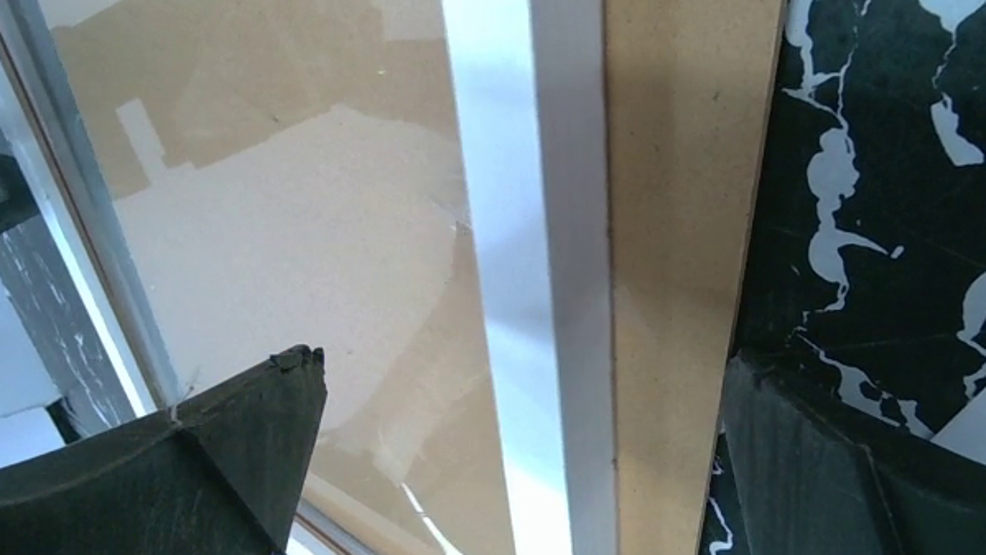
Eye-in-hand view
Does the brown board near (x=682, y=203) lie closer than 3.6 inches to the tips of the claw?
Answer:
Yes.
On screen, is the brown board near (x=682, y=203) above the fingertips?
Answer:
Yes.
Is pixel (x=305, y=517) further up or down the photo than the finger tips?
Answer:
Down.
